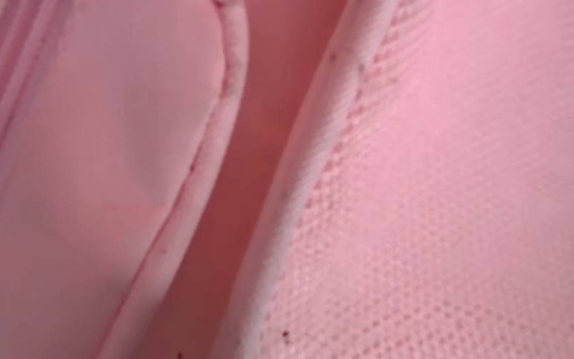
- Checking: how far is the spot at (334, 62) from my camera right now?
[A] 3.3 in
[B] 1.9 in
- A
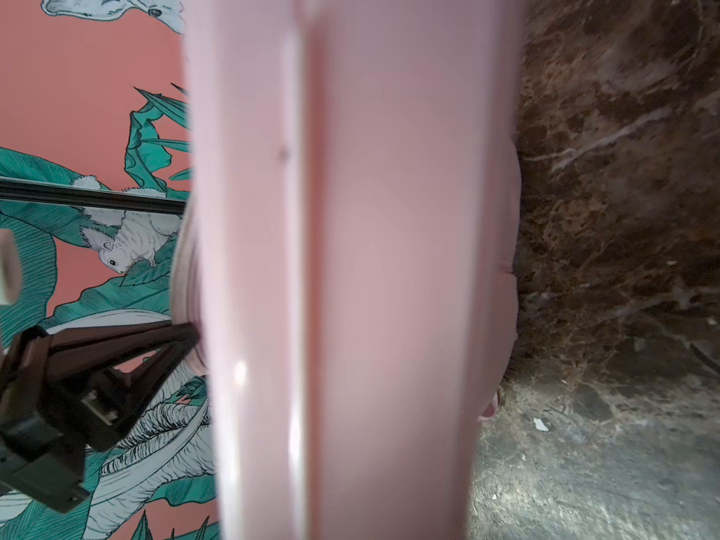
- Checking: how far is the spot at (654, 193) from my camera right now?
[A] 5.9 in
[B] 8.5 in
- A
